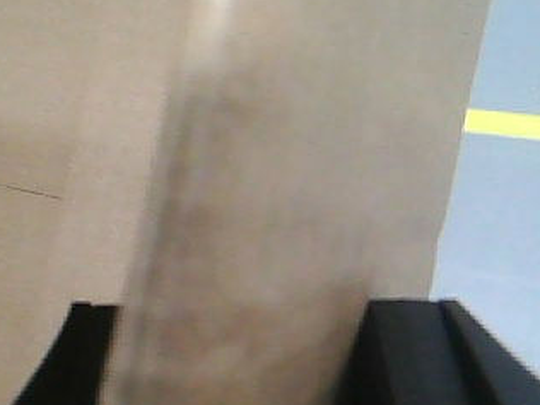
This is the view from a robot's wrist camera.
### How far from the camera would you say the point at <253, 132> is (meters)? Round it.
0.08m

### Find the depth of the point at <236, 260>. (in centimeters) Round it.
8cm

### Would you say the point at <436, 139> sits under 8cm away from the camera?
no

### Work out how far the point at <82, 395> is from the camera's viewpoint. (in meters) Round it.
0.10m

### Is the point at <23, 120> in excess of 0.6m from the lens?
no

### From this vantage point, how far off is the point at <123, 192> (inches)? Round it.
13in

